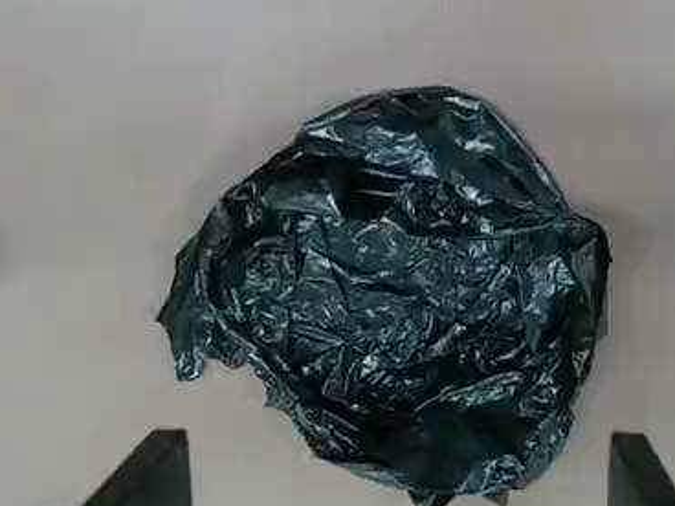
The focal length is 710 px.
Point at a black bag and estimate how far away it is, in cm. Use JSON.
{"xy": [398, 272], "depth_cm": 63.5}
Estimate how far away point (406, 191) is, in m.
0.530
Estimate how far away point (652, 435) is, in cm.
69.1
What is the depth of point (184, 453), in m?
0.145
